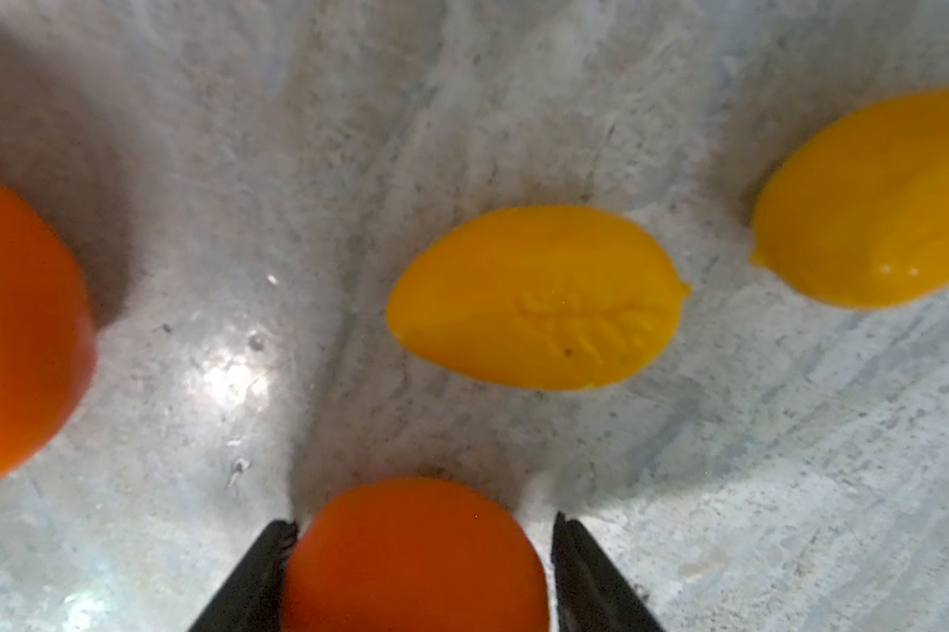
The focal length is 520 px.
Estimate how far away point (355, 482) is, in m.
0.097
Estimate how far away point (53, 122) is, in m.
0.073
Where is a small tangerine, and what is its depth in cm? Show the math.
Location: (416, 604)
Edge pixels: (283, 598), (548, 598)
Apparent span = 548 - 283 = 265 px
Physical span ~ 4.0 cm
Distance = focal length * physical span / apparent span = 520 * 4.0 / 265 = 7.8 cm
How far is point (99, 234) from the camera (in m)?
0.079
